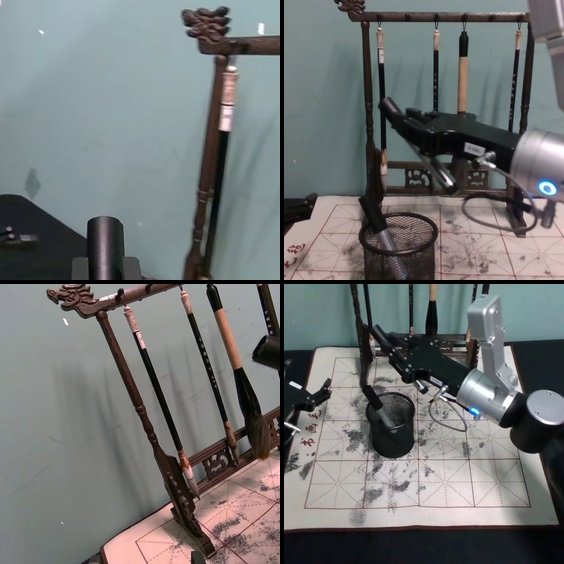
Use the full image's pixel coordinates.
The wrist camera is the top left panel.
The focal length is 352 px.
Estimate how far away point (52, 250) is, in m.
0.594
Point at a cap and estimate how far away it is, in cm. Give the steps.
Position in the image: (107, 250)
Opposite edges: (88, 261), (123, 261)
Span in the image = 123 - 88 = 35 px
Real span: about 1.5 cm
Depth = focal length * real span / span in the image = 352 * 1.5 / 35 = 15.1 cm
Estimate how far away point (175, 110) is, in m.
0.463
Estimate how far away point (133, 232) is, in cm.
55.3
